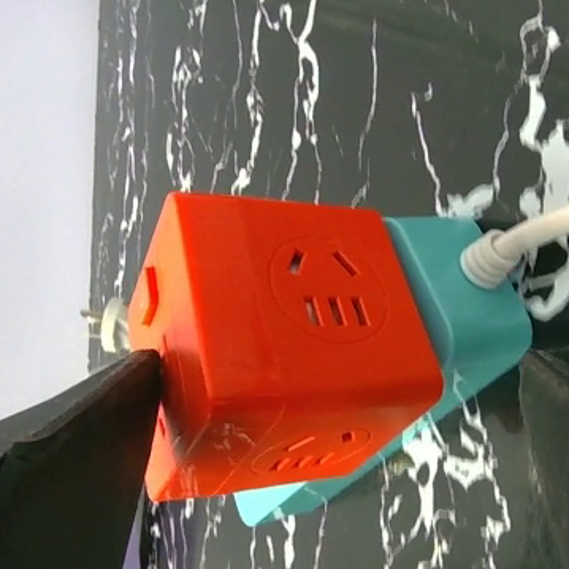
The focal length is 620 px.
Give me the depth of the red cube plug.
[A] 0.131 m
[B] 0.269 m
A
The red cube plug width?
[A] 0.250 m
[B] 0.030 m
[C] 0.061 m
[D] 0.123 m
C
